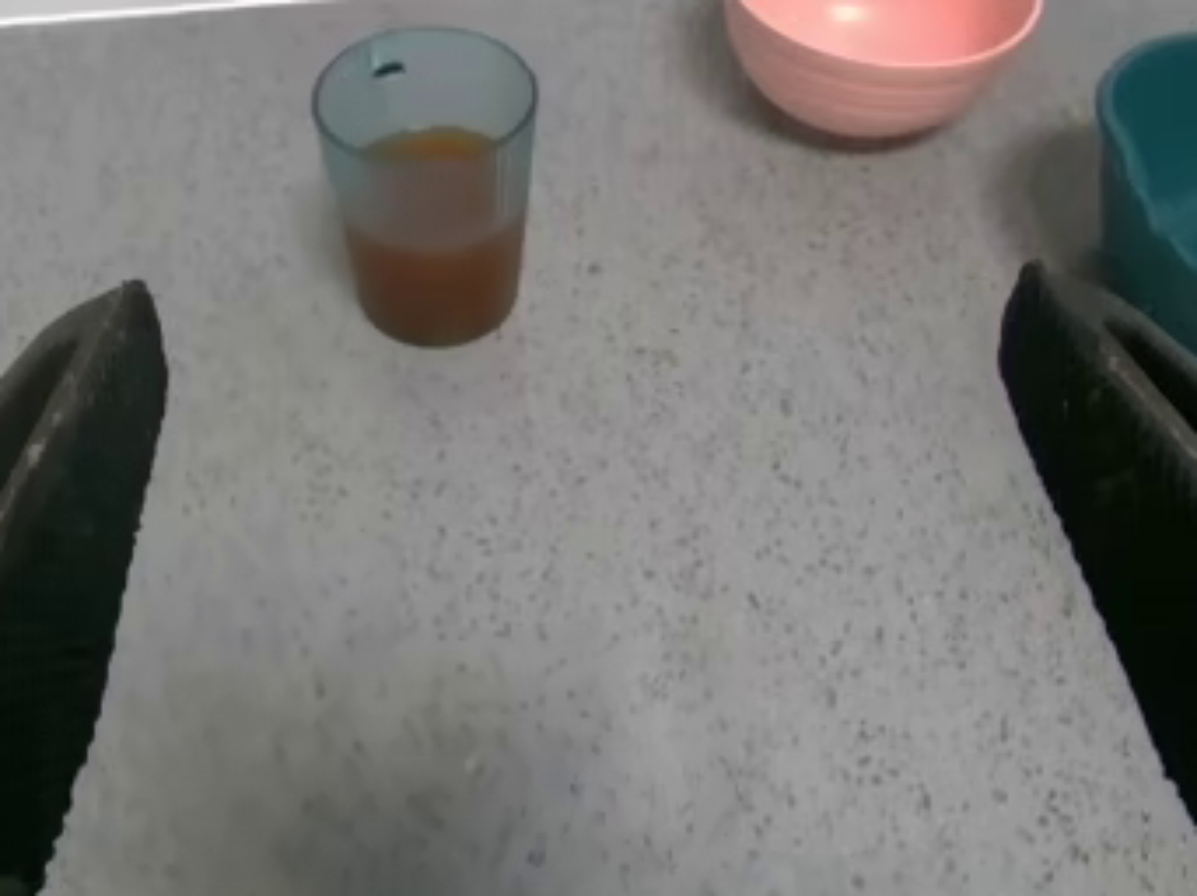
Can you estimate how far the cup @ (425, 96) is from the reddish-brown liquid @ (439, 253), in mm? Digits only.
72
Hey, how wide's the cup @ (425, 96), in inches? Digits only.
2.8
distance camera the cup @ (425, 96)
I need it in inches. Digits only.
18.1
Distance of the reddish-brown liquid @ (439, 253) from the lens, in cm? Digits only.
43.4
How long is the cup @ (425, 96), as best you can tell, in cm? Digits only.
12.7
